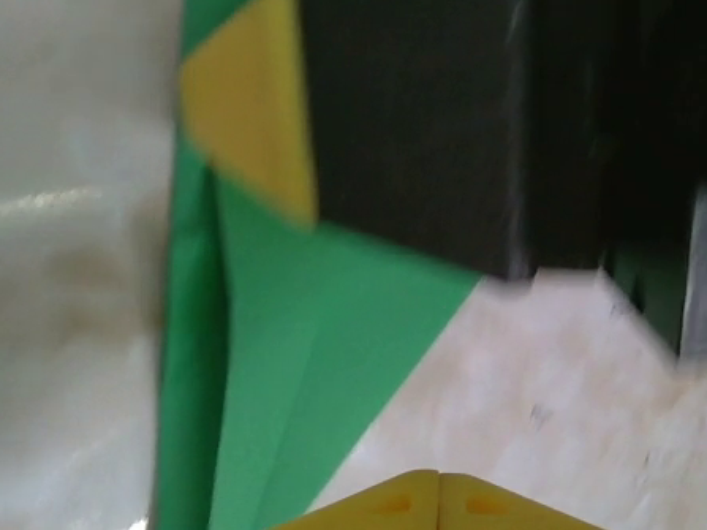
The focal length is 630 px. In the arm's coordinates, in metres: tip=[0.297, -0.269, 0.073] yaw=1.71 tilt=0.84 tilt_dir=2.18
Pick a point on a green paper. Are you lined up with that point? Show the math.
Green paper: pixel (299, 329)
Going straight down, the gripper lands at: (250, 411)
Offset right in the picture ≈ 0.012 m
Offset up in the picture ≈ 0.016 m
Picture right, in the arm's axes = (cos(yaw), sin(yaw)) = (cos(1.71), sin(1.71)) = (-0.139, 0.990)
Picture up, in the arm's axes = (-sin(yaw), cos(yaw)) = (-0.990, -0.139)
Move = offset right × picture right + offset up × picture up = 0.012 × (-0.139, 0.990) + 0.016 × (-0.990, -0.139) = (-0.018, 0.010) m
Target = tip + move = (0.297, -0.269) + (-0.018, 0.010) = (0.279, -0.259) m
Length of the move = √((-0.018)² + 0.010²) = 0.021 m
Lined up (within 0.02 m)? 0.021 ≥ 0.02, so no
